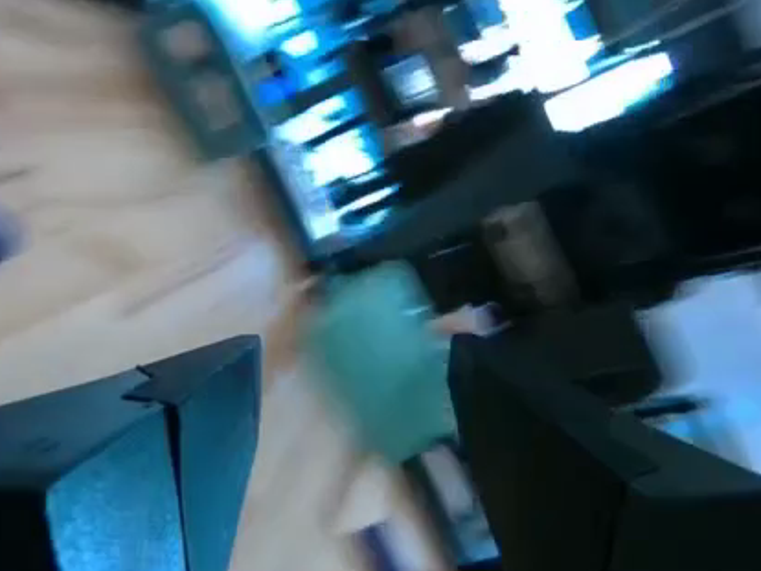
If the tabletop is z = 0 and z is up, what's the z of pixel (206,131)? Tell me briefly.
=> It's 2.3 centimeters up.
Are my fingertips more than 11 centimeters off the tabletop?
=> Yes
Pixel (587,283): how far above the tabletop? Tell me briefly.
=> It's 24.3 centimeters up.
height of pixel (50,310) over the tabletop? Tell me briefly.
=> Its height is 0.0 centimeters.
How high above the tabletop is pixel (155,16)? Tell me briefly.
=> Its height is 2.9 centimeters.
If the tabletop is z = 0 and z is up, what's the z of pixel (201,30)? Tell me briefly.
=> It's 4.1 centimeters up.
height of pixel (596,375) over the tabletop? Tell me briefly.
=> It's 23.4 centimeters up.
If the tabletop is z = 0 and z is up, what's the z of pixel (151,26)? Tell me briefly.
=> Its height is 2.4 centimeters.
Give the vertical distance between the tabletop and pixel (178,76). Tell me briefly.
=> It's 2.5 centimeters up.
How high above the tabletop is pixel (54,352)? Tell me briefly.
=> Its height is 0.0 centimeters.
